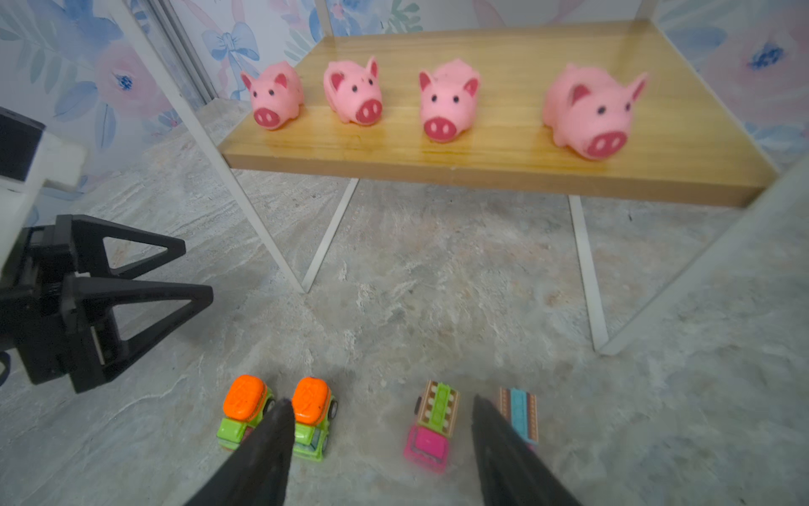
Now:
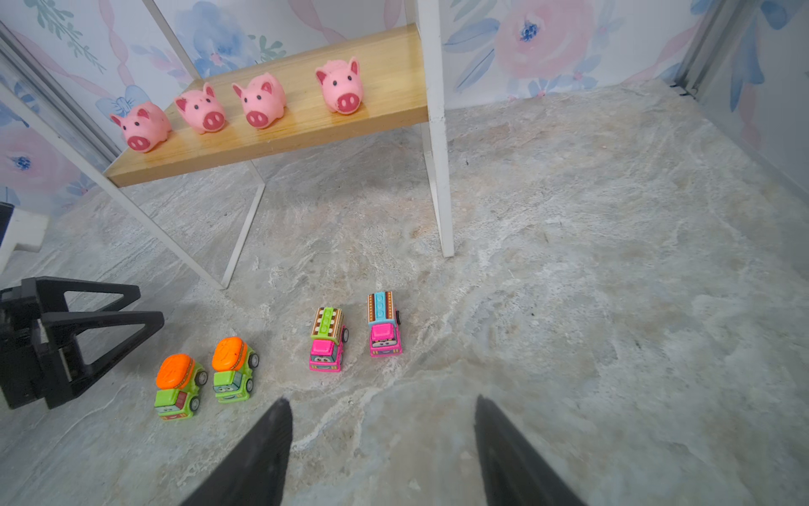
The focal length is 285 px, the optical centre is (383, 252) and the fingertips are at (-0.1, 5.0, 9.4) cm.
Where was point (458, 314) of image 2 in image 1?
[616, 451]
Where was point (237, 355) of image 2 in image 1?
[321, 408]
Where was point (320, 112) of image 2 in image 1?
[531, 139]
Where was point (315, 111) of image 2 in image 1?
[521, 134]
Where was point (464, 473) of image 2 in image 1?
out of view
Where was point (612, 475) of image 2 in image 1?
out of view
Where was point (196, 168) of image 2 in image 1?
[329, 171]
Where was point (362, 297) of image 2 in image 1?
[476, 370]
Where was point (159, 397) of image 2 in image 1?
[226, 427]
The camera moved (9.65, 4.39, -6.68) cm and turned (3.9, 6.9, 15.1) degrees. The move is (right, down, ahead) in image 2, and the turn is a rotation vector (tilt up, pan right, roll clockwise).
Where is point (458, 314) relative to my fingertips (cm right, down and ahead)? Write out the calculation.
Match in image 1: (616, 451)
Lens distortion: small
Without the rotation = (616, 451) rotated by (-3.9, -6.9, -15.1) degrees = (614, 399)
Shift in x = 614 - 458 = 156 px
Pixels from centre = 614 - 383 = 231 px
Depth = (focal length · move right - pixels from centre · move ahead) / shift = (285 · 9.65 - 231 · (-6.68)) / 156 = (2750.25 - (-1543.08)) / 156 = 4293.33 / 156 = 27.5 cm
Right of the camera ≈ 7.3 cm
Down from the camera ≈ 5.7 cm
Offset = (right, down, depth) - fingertips = (7.3, 5.7, 27.5) - (-0.1, 5.0, 9.4) = (7.4, 0.7, 18.1) cm
Between the fingers? no
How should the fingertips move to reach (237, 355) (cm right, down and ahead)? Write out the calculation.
Match in image 1: (321, 408)
Lens distortion: small
Without the rotation = (321, 408) rotated by (-3.9, -6.9, -15.1) degrees = (330, 455)
Shift in y = 455 - 355 = 100 px
Pixels from centre = 455 - 252 = 203 px
Depth = (focal length · move down - pixels from centre · move ahead) / shift = (285 · 4.39 - 203 · (-6.68)) / 100 = (1251.15 - (-1356.04)) / 100 = 2607.19 / 100 = 26.1 cm
Right of the camera ≈ -13.3 cm
Down from the camera ≈ 8.8 cm
Offset = (right, down, depth) - fingertips = (-13.3, 8.8, 26.1) - (-0.1, 5.0, 9.4) = (-13.2, 3.8, 16.7) cm
Between the fingers? no
